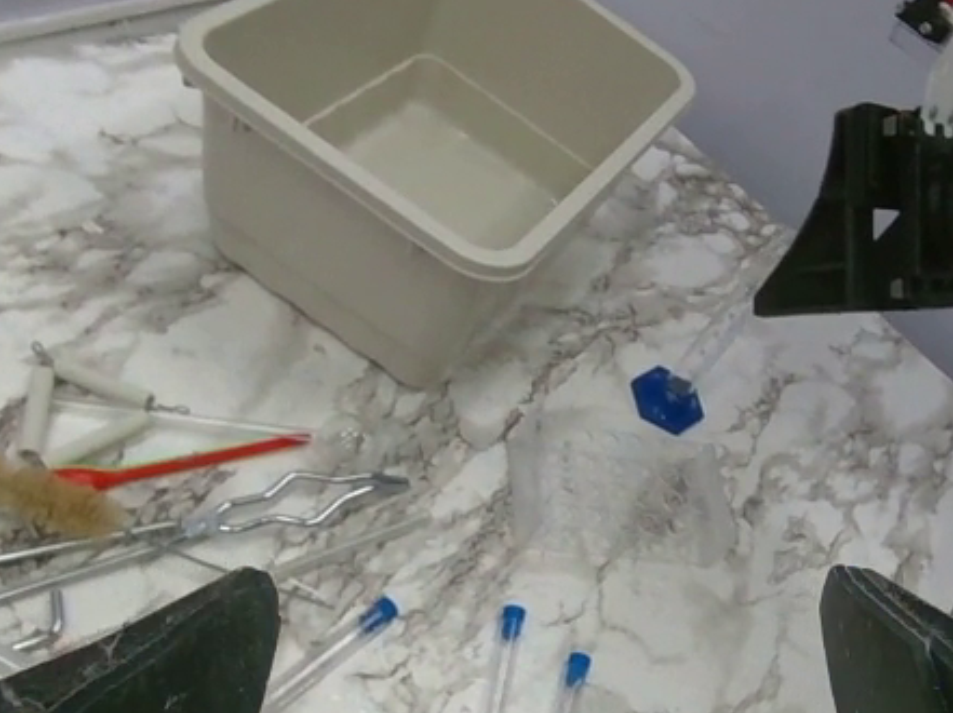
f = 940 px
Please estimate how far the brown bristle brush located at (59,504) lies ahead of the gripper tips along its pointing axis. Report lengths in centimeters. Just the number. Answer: 19.4
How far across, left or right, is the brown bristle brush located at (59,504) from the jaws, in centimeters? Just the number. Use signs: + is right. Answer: -24.9
